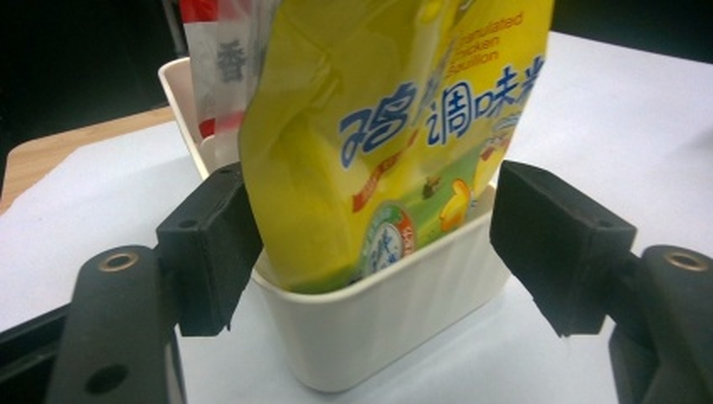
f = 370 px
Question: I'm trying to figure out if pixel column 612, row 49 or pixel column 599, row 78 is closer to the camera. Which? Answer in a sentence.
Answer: Depth-wise, of pixel column 612, row 49 and pixel column 599, row 78, the nearer is pixel column 599, row 78.

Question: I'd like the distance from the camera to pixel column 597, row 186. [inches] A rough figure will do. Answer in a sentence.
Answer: Along the camera's viewing axis, pixel column 597, row 186 is 11 inches out.

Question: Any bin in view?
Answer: Yes

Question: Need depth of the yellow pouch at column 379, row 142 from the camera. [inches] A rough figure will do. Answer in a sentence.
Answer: The yellow pouch at column 379, row 142 lies at roughly 4 inches from the camera.

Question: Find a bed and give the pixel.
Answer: I don't see the bed anywhere in the frame.

